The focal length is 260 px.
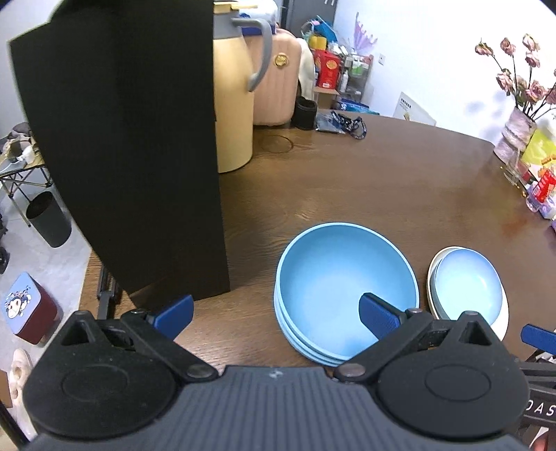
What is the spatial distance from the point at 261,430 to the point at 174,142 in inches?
5.85

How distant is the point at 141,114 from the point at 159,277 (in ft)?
0.555

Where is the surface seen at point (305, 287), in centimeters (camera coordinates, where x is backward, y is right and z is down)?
(-29.0, 3.4, 6.5)

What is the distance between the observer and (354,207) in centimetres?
45.2

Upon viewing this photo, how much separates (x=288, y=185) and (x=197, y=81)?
0.358 m

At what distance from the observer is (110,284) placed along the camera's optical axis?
11.96 inches

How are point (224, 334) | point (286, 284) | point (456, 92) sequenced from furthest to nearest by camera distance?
1. point (456, 92)
2. point (224, 334)
3. point (286, 284)

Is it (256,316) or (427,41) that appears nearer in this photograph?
(256,316)

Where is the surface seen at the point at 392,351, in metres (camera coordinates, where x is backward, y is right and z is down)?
(-0.067, 0.035, 0.037)

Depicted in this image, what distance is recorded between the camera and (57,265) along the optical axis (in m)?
1.067

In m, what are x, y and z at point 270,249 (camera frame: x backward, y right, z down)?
(-0.381, -0.008, 0.028)

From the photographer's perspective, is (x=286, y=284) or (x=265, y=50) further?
(x=265, y=50)

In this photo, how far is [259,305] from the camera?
32.5 centimetres

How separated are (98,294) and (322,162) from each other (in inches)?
18.65

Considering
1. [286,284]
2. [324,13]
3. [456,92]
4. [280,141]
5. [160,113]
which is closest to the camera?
[160,113]

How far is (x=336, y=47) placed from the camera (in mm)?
1763

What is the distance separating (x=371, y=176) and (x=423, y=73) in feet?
4.455

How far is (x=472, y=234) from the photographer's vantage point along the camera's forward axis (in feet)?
1.460

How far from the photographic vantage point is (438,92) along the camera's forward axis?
3.773 ft

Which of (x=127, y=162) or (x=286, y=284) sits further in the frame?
(x=286, y=284)

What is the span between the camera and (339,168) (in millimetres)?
523

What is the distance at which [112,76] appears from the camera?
9.4 cm

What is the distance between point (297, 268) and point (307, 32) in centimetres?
290.6
